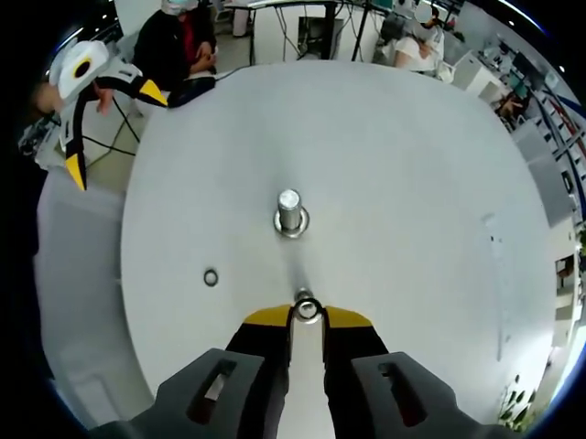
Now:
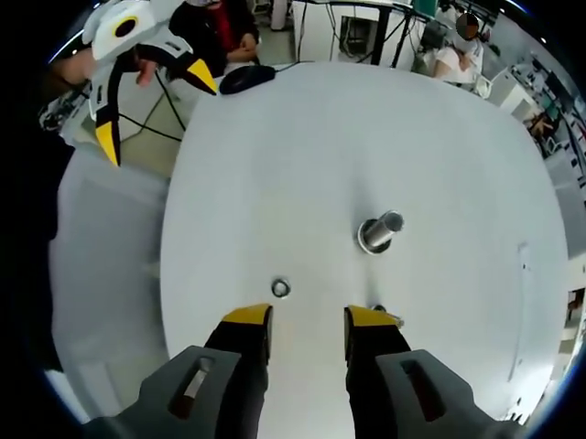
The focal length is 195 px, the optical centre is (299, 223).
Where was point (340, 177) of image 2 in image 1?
[263, 170]
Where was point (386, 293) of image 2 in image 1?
[315, 276]
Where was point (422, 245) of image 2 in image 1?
[353, 225]
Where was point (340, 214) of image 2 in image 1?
[262, 204]
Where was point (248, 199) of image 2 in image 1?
[184, 202]
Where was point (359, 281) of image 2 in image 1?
[284, 266]
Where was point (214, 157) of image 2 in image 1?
[159, 168]
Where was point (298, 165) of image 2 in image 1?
[226, 165]
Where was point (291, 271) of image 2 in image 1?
[220, 261]
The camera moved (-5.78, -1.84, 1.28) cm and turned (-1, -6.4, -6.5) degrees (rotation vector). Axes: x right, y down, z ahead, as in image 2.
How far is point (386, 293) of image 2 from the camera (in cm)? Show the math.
Match in image 1: (315, 276)
Lens distortion: too large to triangulate
Depth by eye: about 17.6 cm
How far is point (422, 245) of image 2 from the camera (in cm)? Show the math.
Match in image 1: (353, 225)
Lens distortion: too large to triangulate
Depth by eye: about 18.8 cm
